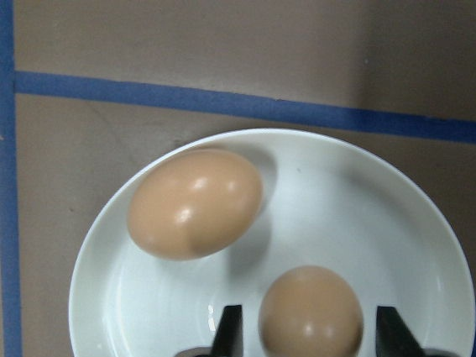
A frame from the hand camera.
In a selfie-style mirrored version of this photo, is the plate @ [342, 212] on the left side?
Yes

If the camera turned toward the plate @ [342, 212] and badly overshot, from which edge of the view would the plate @ [342, 212] leave, right or left?
Left

